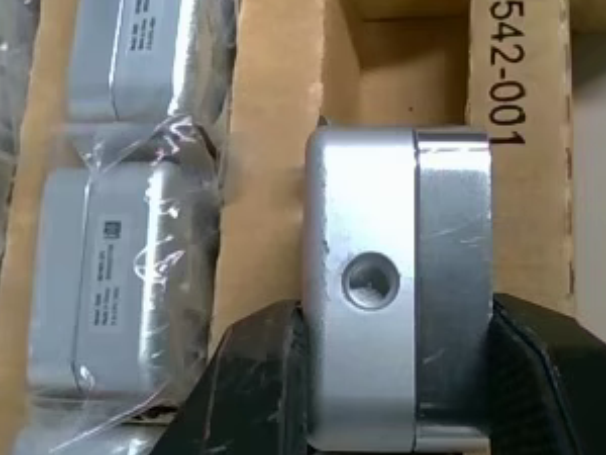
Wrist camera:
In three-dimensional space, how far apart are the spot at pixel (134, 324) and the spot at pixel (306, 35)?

It comes to 5.9 cm.

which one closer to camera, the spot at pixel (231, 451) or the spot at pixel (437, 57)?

The spot at pixel (231, 451) is nearer.

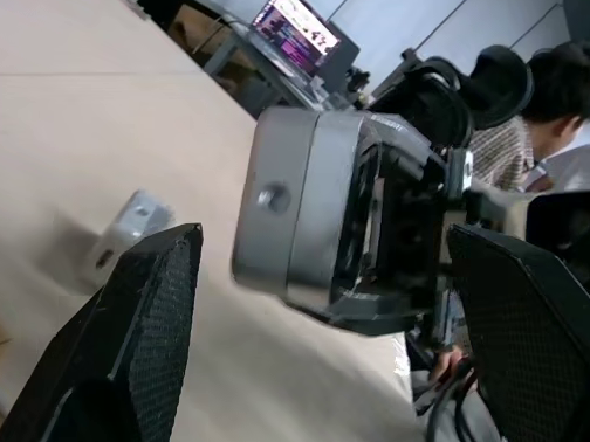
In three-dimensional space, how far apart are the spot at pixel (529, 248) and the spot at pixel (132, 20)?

It comes to 63.9 cm.

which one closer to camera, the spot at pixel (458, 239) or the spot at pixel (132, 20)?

The spot at pixel (458, 239) is nearer.

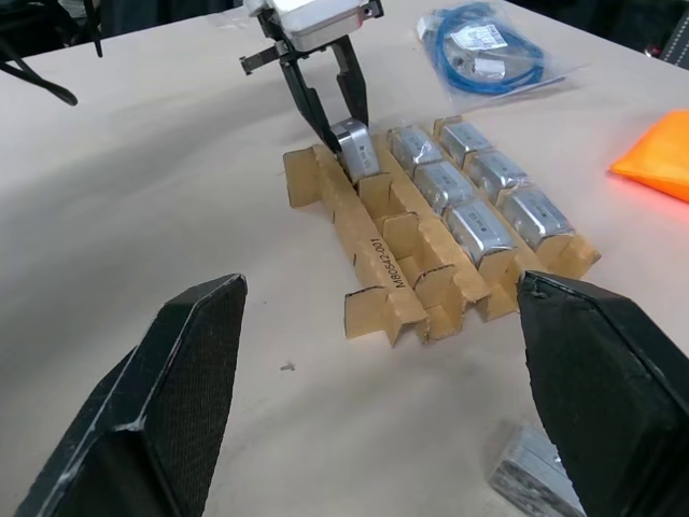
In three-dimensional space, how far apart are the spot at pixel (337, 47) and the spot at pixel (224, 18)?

It comes to 41.5 cm.

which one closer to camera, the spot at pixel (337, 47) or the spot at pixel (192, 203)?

The spot at pixel (337, 47) is nearer.

